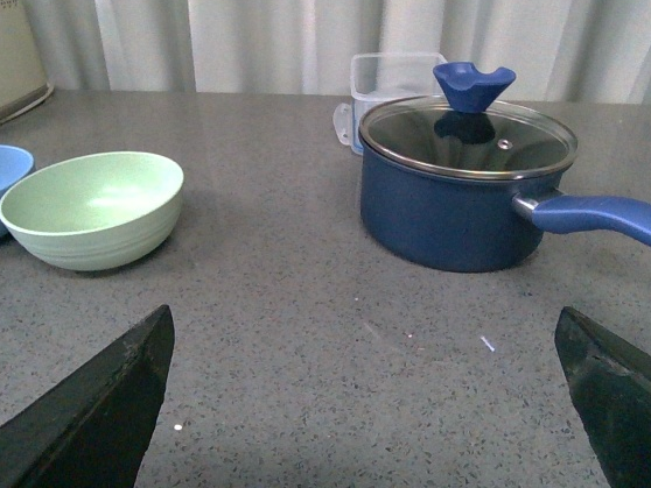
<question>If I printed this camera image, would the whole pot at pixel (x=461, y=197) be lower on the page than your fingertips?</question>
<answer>no</answer>
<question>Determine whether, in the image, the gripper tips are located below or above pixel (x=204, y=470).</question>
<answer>above</answer>
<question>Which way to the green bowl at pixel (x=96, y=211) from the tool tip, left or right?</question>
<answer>left</answer>
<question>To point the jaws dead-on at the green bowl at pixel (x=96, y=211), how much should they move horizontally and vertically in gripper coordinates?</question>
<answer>8.3 inches left and 5.5 inches down</answer>
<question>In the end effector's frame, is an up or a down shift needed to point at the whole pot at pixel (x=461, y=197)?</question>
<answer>down</answer>
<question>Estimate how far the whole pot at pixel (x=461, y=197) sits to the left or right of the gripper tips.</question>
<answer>3.6 inches right</answer>
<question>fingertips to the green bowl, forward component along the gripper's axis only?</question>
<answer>roughly 11.4 inches</answer>
